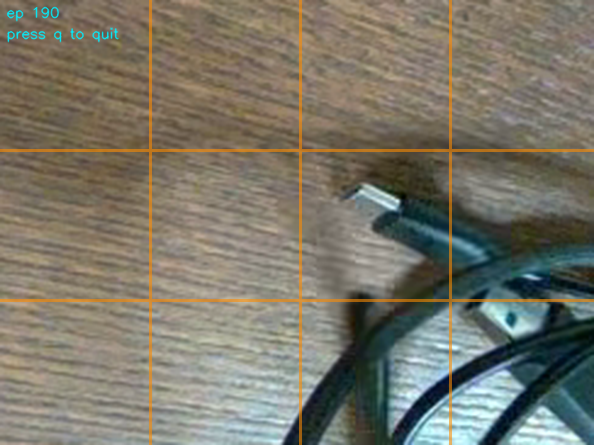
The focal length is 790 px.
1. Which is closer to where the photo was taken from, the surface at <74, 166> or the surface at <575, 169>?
the surface at <74, 166>
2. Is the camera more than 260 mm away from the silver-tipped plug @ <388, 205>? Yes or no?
no
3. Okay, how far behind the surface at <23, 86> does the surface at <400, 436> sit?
approximately 28 mm
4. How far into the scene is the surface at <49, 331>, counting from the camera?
approximately 124 mm
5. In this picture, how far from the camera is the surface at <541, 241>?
approximately 143 mm
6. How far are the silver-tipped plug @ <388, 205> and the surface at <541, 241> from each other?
approximately 31 mm
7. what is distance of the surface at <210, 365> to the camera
approximately 132 mm
